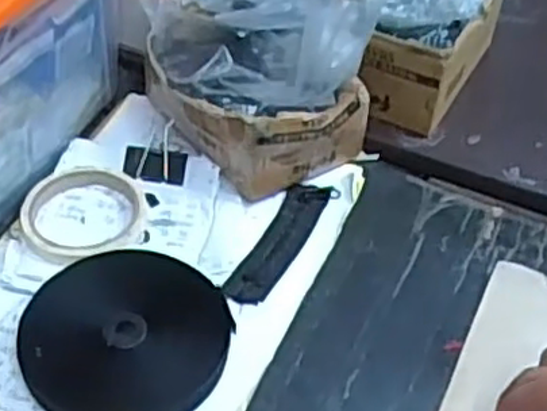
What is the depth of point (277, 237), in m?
0.642
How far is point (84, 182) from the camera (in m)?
0.628
